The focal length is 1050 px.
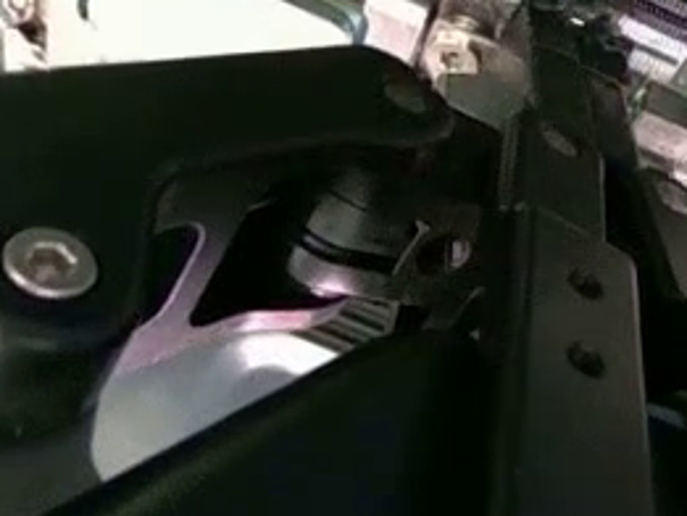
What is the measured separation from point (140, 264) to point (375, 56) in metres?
0.049

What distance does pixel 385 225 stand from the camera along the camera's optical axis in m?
0.111

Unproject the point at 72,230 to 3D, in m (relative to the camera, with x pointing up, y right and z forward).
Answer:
(0.002, -0.019, 0.079)

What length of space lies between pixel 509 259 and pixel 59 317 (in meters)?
0.038

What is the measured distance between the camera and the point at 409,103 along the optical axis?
0.113 m

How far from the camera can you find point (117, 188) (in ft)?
0.276

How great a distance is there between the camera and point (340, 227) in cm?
11.3

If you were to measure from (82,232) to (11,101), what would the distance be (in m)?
0.016

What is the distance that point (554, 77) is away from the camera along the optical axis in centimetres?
12.8

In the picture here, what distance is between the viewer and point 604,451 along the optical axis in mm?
73

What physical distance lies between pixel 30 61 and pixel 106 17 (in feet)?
0.090

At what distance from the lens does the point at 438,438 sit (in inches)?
3.09

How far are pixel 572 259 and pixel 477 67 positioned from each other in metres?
0.060

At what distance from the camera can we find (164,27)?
174mm

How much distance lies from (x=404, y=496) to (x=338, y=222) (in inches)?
1.76

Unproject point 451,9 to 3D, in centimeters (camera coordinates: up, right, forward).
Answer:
(3.7, 1.6, 15.3)

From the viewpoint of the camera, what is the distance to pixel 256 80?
104mm

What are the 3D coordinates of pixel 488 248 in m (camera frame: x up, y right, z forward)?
(0.001, 0.014, 0.097)
